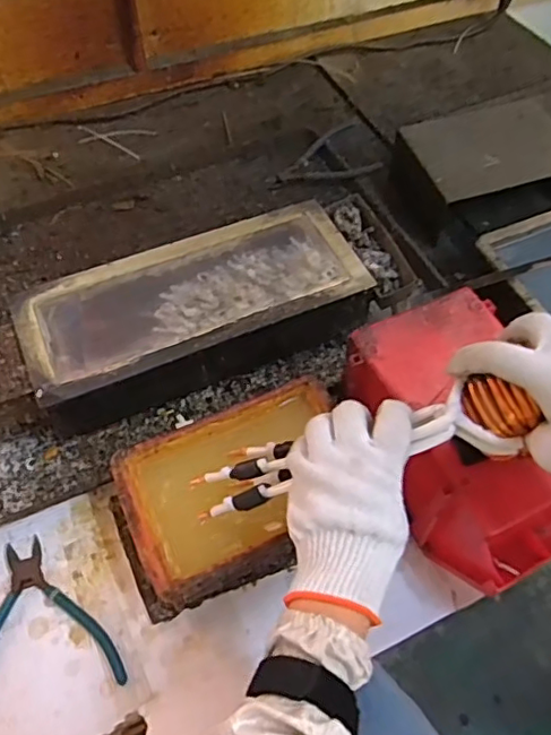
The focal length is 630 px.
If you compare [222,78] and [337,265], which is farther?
[222,78]

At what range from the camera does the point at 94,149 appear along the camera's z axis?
35.28 inches

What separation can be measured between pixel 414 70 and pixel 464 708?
1189 mm

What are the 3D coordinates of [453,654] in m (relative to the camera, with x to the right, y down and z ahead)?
(0.356, 0.571, 1.301)

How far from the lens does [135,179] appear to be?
83.7 cm

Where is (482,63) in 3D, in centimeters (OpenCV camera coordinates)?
(36.3, -53.3, 107.0)

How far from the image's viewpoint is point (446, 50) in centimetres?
107.8

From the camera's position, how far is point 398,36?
3.668ft

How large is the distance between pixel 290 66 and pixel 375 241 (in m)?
0.510

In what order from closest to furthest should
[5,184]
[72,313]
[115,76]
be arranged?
[72,313]
[5,184]
[115,76]

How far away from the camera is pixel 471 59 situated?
1.076m

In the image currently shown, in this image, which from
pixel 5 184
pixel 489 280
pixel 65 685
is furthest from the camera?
pixel 5 184

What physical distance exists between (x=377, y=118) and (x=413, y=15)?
291 mm

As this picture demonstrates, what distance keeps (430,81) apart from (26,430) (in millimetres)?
854

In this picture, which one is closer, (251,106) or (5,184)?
(5,184)

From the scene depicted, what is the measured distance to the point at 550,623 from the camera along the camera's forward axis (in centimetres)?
133.7

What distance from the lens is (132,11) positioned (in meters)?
0.883

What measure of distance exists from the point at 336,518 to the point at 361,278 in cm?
29.8

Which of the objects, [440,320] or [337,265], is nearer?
[440,320]

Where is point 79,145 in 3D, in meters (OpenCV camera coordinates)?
(-0.283, -0.323, 0.905)

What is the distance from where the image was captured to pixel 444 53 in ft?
3.528

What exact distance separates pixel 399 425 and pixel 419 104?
29.69 inches

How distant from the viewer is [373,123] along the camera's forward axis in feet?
3.148
